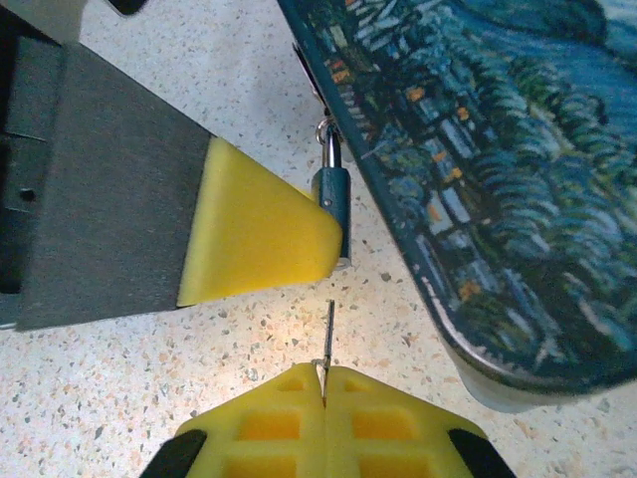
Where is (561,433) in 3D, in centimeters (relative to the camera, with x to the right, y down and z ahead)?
(6.6, 5.2, 10.5)

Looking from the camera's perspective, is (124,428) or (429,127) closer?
(429,127)

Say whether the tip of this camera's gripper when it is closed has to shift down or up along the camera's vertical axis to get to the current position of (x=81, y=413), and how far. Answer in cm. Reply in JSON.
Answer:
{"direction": "down", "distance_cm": 4.1}

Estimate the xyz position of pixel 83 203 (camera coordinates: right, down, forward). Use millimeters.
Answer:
(-46, -8, 74)

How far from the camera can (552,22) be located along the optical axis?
69 mm

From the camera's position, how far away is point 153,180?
7.4 centimetres

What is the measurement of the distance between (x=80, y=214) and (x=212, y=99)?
0.179m

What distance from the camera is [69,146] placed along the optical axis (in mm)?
74

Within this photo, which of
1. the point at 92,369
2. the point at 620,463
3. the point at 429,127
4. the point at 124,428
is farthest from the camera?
the point at 92,369

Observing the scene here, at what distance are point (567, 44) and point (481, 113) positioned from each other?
0.75 inches

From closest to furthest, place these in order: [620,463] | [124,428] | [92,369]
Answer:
[620,463]
[124,428]
[92,369]

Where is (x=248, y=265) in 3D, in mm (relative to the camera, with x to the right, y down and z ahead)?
(-15, 5, 82)

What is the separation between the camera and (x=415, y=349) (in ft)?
0.424

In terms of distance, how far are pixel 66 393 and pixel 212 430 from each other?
0.519 feet

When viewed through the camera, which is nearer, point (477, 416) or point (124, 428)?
point (477, 416)

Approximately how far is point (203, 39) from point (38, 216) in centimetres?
23.7

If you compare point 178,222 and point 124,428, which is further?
point 124,428

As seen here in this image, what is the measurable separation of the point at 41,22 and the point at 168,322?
119 mm

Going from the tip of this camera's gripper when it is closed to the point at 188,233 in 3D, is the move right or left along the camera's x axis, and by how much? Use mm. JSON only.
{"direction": "left", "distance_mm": 27}

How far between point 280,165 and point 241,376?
97mm

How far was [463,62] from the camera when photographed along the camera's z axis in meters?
0.072

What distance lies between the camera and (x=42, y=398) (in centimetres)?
18.4

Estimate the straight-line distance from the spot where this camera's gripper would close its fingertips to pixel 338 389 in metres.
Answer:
0.016

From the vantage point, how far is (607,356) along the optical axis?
0.045 metres

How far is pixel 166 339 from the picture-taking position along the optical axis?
171 millimetres

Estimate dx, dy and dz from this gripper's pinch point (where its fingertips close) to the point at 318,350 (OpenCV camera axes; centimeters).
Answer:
(-0.2, 0.4, 4.9)

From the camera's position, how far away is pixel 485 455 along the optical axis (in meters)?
0.057
